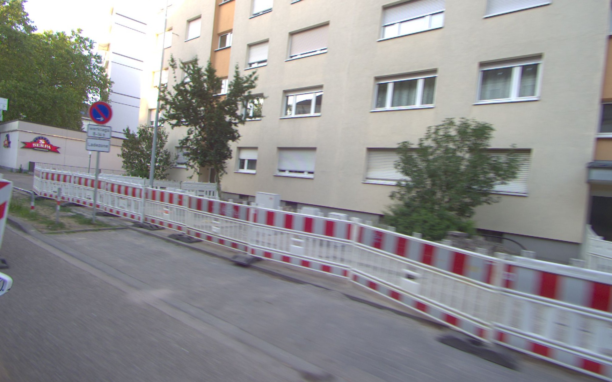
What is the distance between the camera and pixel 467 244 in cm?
712

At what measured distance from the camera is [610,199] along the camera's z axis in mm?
8910

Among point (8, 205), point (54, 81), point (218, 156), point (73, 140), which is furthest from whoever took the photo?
point (54, 81)

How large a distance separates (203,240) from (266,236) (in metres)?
3.31

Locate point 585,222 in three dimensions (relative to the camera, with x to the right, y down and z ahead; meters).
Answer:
(8.05, 0.62, 9.09)

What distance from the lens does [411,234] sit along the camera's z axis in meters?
8.14

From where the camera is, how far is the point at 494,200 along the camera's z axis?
9968 mm

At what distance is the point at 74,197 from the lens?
10599 mm

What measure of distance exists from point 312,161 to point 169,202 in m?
7.88

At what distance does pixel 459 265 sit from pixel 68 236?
790cm

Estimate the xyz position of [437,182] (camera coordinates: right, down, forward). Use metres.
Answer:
(3.40, -0.43, 8.23)

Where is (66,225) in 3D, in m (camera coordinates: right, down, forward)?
(-6.13, 0.63, 8.02)

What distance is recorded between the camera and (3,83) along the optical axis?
28.9 m

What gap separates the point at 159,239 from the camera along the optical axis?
750 centimetres

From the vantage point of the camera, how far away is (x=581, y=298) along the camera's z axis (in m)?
3.04

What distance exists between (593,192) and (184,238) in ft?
37.2

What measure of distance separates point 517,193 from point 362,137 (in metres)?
5.75

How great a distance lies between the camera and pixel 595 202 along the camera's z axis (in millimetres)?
9084

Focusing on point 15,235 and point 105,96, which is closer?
point 15,235

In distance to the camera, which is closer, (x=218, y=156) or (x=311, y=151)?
(x=218, y=156)

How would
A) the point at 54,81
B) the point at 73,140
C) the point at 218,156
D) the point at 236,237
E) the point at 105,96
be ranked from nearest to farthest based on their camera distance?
1. the point at 236,237
2. the point at 218,156
3. the point at 73,140
4. the point at 54,81
5. the point at 105,96

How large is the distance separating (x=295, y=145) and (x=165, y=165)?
10.3 meters
